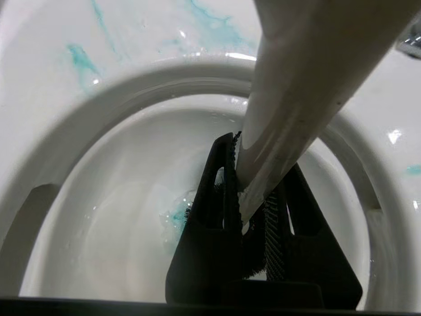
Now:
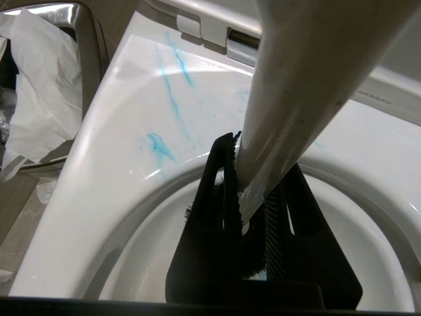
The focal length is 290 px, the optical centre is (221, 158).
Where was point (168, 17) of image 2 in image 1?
out of view
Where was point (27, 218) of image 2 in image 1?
out of view
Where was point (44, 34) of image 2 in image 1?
out of view
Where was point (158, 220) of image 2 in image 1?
[98, 156]
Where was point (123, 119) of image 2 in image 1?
[39, 28]
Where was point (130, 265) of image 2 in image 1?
[69, 205]
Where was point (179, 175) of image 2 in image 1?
[106, 93]
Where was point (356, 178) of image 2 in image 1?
hidden
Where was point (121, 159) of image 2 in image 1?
[37, 75]
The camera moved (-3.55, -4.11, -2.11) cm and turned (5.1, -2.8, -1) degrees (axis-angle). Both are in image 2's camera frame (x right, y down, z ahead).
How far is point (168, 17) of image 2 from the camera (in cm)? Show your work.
In image 1: out of view, so can't triangulate
Estimated depth ≈ 22.9 cm
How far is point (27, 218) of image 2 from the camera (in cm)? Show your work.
In image 1: out of view, so can't triangulate
Estimated depth ≈ 66.8 cm
